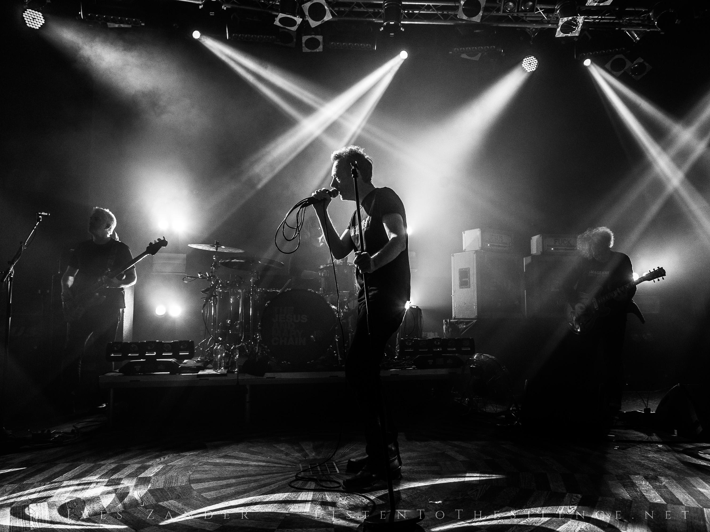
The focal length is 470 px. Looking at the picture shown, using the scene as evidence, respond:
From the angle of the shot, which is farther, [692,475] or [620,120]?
[620,120]

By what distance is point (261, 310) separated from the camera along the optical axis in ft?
18.2

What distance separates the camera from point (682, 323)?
718cm

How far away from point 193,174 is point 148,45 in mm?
2282

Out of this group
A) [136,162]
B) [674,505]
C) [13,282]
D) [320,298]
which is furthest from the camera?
[136,162]

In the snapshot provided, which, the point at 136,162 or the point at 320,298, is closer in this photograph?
the point at 320,298

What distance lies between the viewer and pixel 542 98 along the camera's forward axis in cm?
896

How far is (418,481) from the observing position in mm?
2775

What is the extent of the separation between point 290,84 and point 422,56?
2491 millimetres

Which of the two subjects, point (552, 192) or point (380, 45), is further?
point (552, 192)

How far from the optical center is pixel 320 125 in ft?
28.8

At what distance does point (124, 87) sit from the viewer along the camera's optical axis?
8.01 m

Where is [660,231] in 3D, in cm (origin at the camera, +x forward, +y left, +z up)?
(782, -513, 59)

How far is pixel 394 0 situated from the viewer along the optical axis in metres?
6.47

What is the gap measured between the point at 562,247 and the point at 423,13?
4.16m

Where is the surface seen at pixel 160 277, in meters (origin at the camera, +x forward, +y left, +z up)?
(7.49, 3.04, -0.17)

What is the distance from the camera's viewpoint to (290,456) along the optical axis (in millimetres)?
3392

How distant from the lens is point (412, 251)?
25.9 feet

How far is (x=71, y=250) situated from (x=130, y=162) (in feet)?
10.0

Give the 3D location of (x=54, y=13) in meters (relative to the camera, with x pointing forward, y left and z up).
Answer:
(6.70, 4.20, 3.53)

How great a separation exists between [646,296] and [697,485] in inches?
203

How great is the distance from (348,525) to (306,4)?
640cm

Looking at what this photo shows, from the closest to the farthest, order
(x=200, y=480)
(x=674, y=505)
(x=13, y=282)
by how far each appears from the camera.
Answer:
(x=674, y=505) → (x=200, y=480) → (x=13, y=282)
